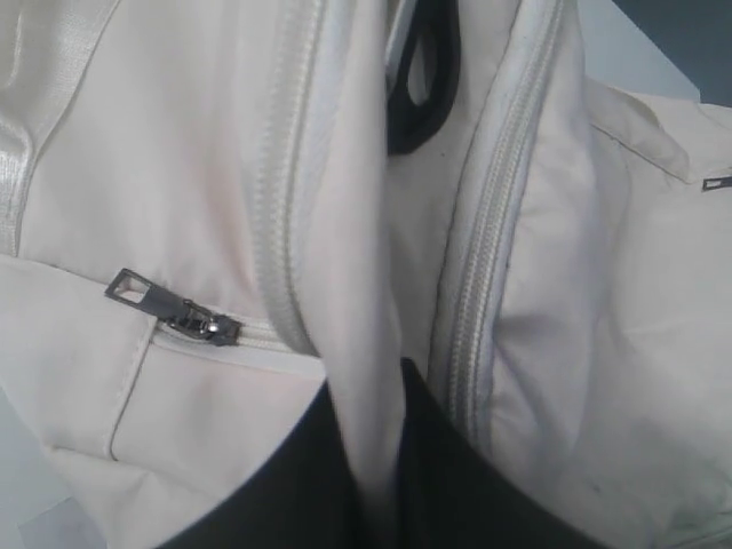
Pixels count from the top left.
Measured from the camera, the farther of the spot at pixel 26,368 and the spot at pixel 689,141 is the spot at pixel 689,141.
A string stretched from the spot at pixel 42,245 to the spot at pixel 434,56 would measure 169mm.
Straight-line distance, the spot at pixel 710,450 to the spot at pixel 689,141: 218mm.
